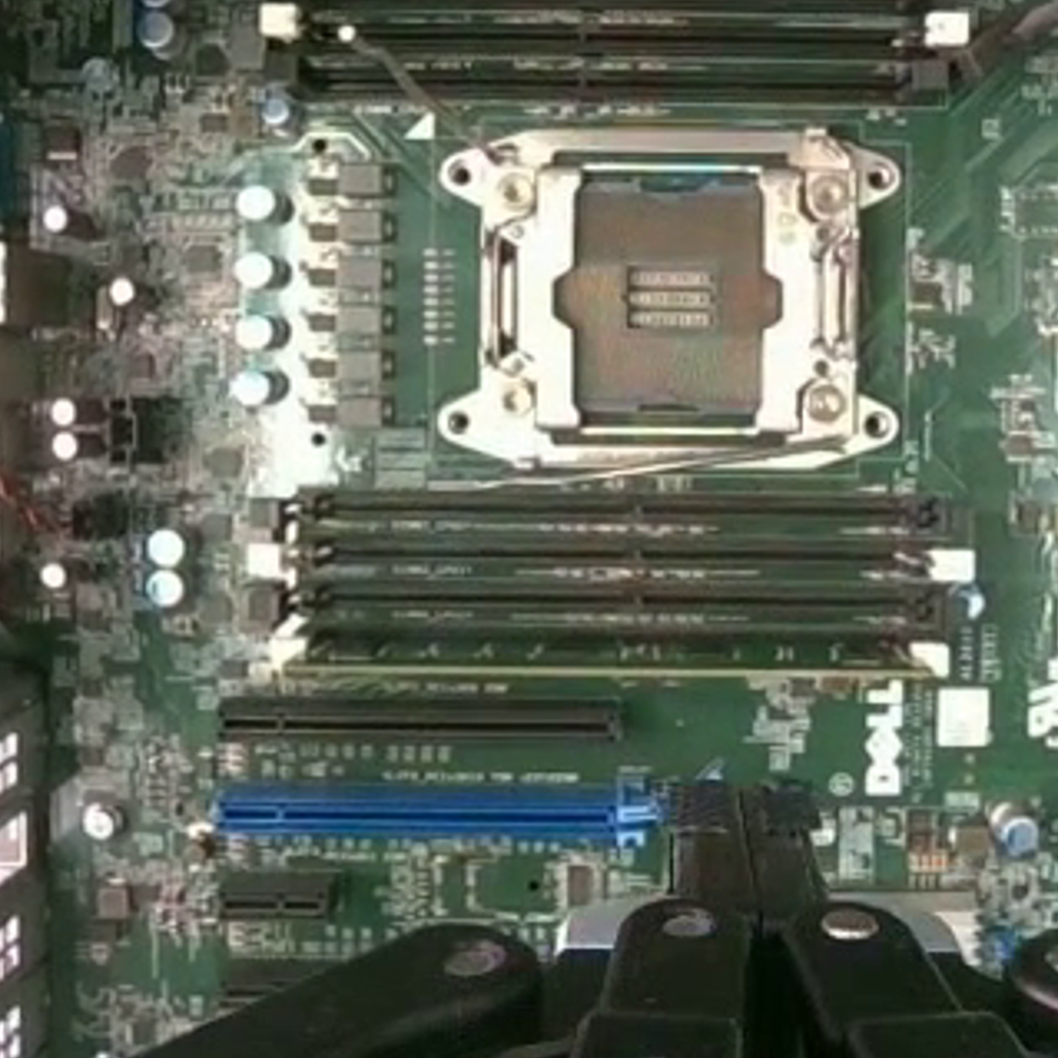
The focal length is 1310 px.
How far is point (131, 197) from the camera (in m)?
0.296
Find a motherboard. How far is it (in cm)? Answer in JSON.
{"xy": [598, 383], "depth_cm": 29.5}
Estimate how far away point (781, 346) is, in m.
0.294
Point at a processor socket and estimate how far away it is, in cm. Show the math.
Pixel: (664, 266)
Edge pixels: (482, 298), (857, 298)
Size in pixels = 857 - 482 = 375 px
Actual size ~ 8.4 cm
Distance from the camera = focal length * actual size / size in pixels = 1310 * 8.4 / 375 = 29.3 cm
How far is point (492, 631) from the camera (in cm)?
29.7
